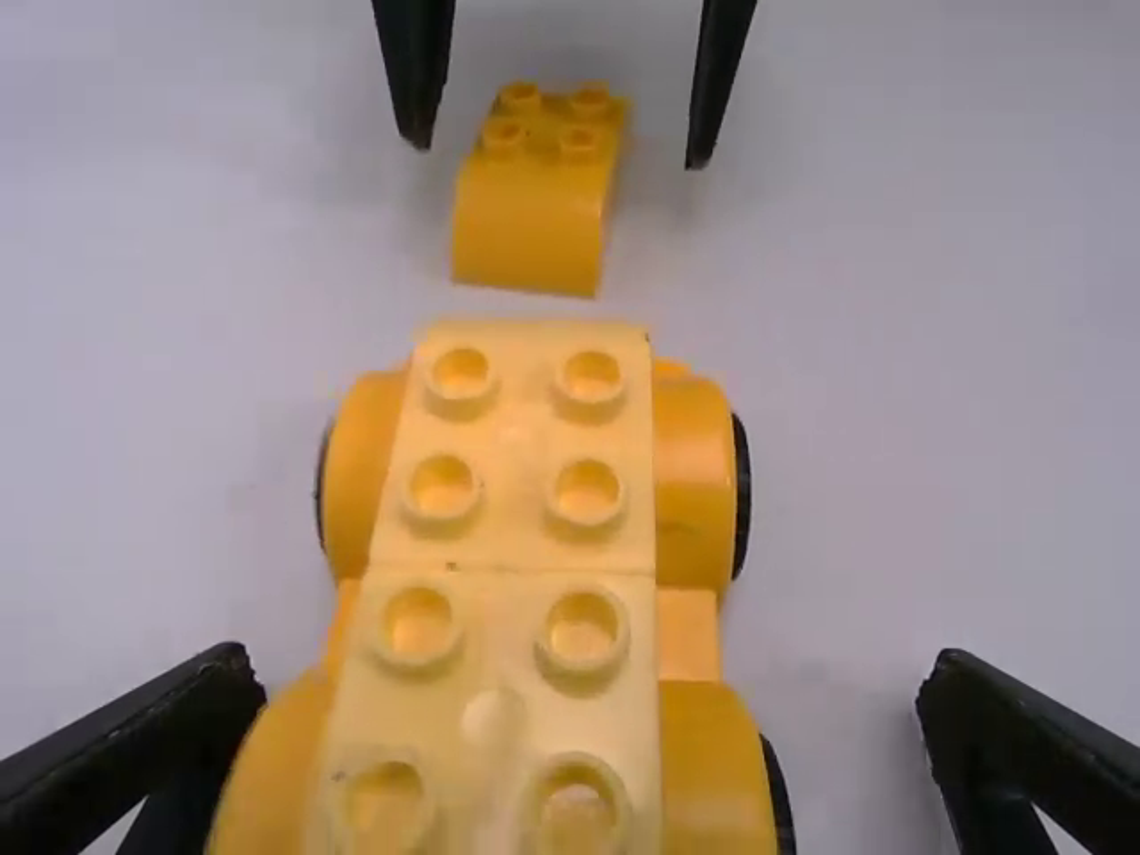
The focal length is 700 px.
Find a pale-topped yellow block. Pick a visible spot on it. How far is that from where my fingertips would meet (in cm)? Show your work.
Where the fingertips would meet: at (588, 686), depth ≈ 9.5 cm
Pale-topped yellow block: at (492, 731), depth ≈ 6.4 cm
Ahead = object depth - fingertip depth = 6.4 - 9.5 = -3.1 cm
Right of the fingertips ≈ -0.9 cm
Down from the fingertips ≈ -0.7 cm
Distance = sqrt(ahead^2 + right^2 + down^2) = sqrt((-3.1)^2 + (-0.9)^2 + (-0.7)^2) = 3.3 cm
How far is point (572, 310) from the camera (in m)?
0.15
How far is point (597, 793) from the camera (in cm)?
6.1
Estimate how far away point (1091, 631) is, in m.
0.11
